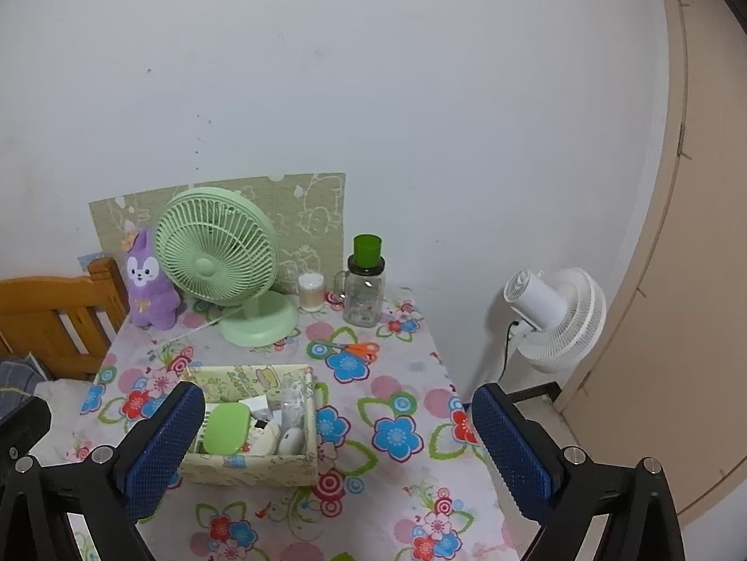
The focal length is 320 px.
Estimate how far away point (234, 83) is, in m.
0.496
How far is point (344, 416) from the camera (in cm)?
49.8
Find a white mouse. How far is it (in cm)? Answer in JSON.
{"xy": [290, 440], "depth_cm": 40.9}
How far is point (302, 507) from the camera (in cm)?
37.1
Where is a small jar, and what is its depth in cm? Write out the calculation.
Pixel: (311, 291)
Opposite edges: (311, 272), (311, 311)
Apparent size = 311 − 272 = 39 px
True size ≈ 8.7 cm
Distance = focal length × true size ÷ apparent size = 320 × 8.7 ÷ 39 = 71.4 cm
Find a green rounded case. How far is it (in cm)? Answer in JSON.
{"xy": [226, 428], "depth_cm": 42.2}
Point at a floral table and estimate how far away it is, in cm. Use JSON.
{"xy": [371, 527], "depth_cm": 34.6}
